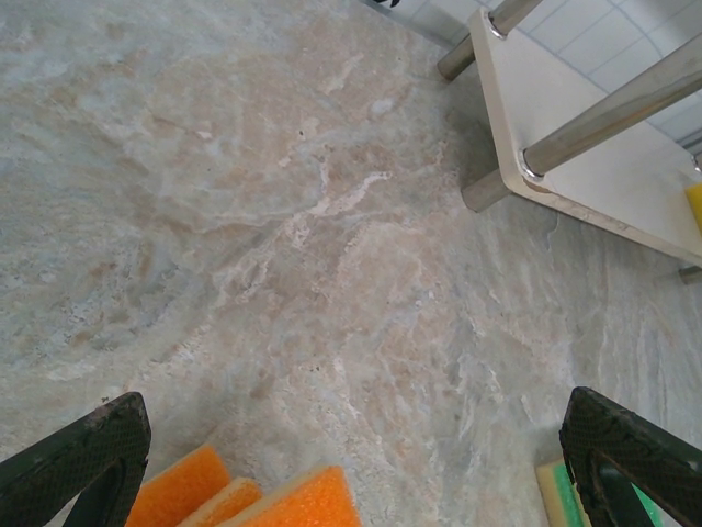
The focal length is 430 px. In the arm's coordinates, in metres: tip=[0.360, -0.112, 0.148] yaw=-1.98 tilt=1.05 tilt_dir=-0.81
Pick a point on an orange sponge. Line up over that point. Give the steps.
Orange sponge: pixel (173, 494)
Spot straight below the gripper: (188, 442)
Gap right in the image ≈ -0.007 m
Gap up in the image ≈ -0.021 m
Image right, in the arm's axes = (cos(yaw), sin(yaw)) = (cos(-1.98), sin(-1.98)) = (-0.398, -0.917)
Image up, in the arm's axes = (-sin(yaw), cos(yaw)) = (0.917, -0.398)
Move = gap right · image right + gap up · image up = -0.007 · (-0.398, -0.917) + (-0.021) · (0.917, -0.398) = (-0.016, 0.015) m
Target = tip + move = (0.360, -0.112) + (-0.016, 0.015) = (0.344, -0.097) m
Distance to move = √((-0.016)² + 0.015²) = 0.022 m
Lined up before the move (within 0.02 m)? 0.022 ≥ 0.02, so no
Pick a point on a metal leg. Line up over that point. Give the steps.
Metal leg: pixel (484, 192)
Spot straight below the gripper: (188, 442)
Gap right in the image ≈ 0.214 m
Gap up in the image ≈ 0.207 m
Image right, in the arm's axes = (cos(yaw), sin(yaw)) = (cos(-1.98), sin(-1.98)) = (-0.398, -0.917)
Image up, in the arm's axes = (-sin(yaw), cos(yaw)) = (0.917, -0.398)
Move = gap right · image right + gap up · image up = 0.214 · (-0.398, -0.917) + 0.207 · (0.917, -0.398) = (0.105, -0.279) m
Target = tip + move = (0.360, -0.112) + (0.105, -0.279) = (0.465, -0.391) m
Distance to move = √(0.105² + (-0.279)²) = 0.298 m
Lined up before the move (within 0.02 m)? 0.298 ≥ 0.02, so no
